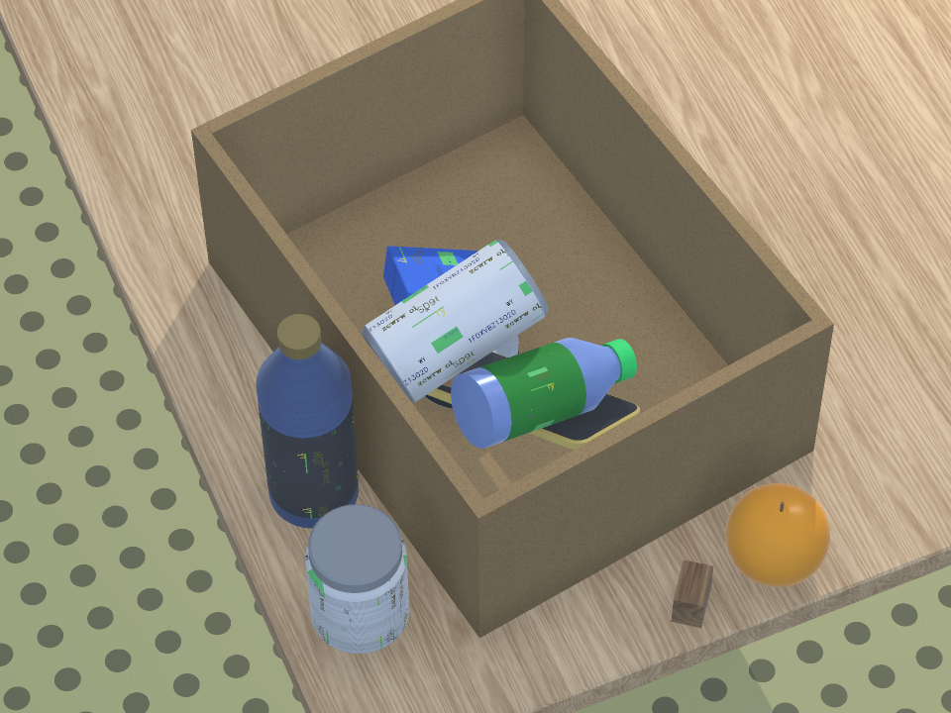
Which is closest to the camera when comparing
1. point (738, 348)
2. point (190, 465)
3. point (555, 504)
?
point (555, 504)

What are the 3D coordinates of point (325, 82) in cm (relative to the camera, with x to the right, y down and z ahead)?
(-11.3, -20.7, 232.5)

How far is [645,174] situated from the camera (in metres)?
2.341

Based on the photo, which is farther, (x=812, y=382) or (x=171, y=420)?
(x=171, y=420)

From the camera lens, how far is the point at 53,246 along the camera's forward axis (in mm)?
3382

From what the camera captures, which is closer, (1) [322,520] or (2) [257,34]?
(1) [322,520]

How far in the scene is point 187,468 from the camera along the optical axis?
322.0 cm

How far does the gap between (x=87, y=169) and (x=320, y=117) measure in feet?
0.779

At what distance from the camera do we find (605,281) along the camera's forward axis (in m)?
2.418

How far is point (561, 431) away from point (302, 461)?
7.39 inches

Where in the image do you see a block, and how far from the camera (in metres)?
[691, 593], 2.227 metres

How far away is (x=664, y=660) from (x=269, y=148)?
1.616 feet

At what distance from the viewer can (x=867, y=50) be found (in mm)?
2551

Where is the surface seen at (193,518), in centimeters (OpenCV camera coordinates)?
(-29.2, 16.8, 318.7)

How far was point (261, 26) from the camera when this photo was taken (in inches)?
101.14

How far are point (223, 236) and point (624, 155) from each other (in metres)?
0.314

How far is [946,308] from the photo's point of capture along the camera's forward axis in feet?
7.892

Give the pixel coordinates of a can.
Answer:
(456,320)

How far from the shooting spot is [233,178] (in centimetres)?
226.7
